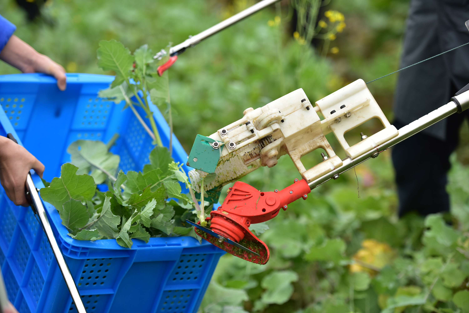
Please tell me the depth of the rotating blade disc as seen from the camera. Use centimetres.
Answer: 110.8 cm.
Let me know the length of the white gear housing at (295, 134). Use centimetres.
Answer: 40.7 cm.
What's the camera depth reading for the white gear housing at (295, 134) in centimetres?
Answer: 115.7 cm.
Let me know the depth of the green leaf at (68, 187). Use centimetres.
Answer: 116.8 cm.
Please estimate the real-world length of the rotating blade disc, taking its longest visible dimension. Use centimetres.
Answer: 16.2 cm.
